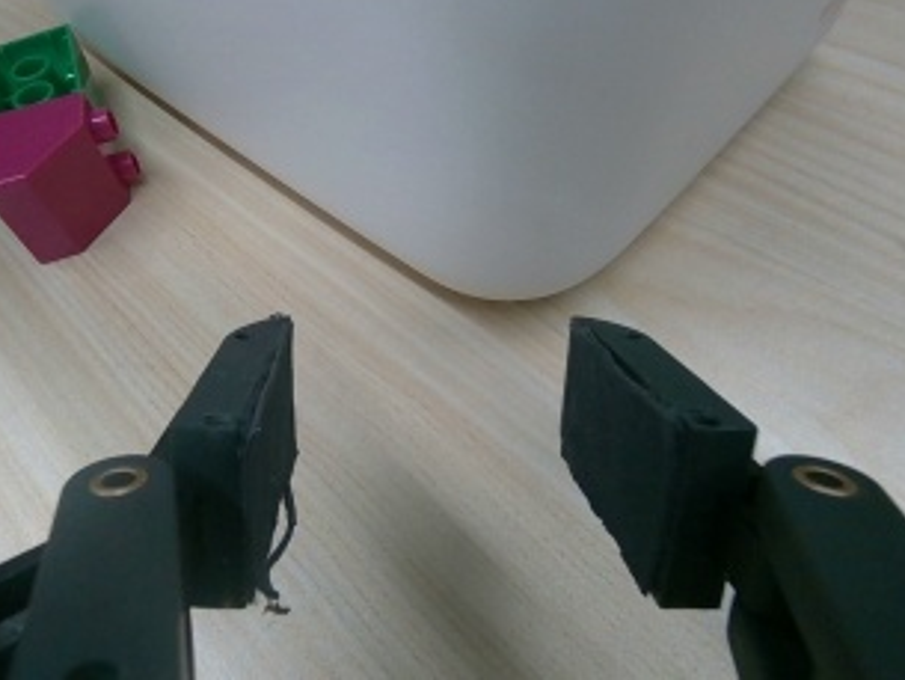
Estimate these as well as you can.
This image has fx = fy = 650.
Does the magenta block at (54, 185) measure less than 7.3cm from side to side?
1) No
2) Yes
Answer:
2
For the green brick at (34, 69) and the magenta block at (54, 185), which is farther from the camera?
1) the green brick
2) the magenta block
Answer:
1
